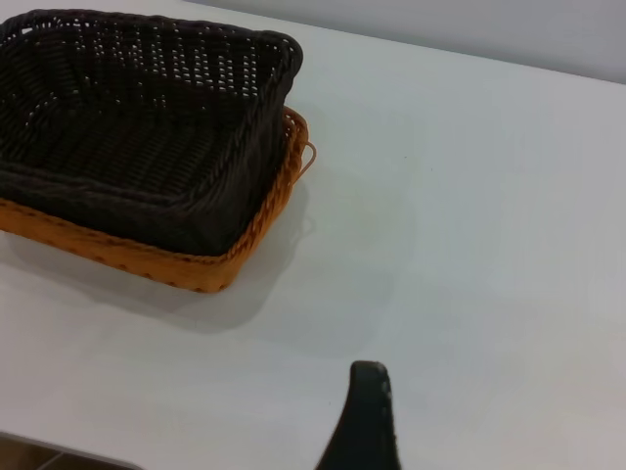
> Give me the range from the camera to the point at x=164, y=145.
62.9 centimetres
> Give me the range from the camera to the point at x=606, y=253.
59.6 centimetres
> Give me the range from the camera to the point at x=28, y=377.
49.1 centimetres
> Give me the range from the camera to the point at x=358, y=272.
56.4 centimetres
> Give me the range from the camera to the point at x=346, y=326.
53.1 centimetres
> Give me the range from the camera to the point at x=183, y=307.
53.3 centimetres
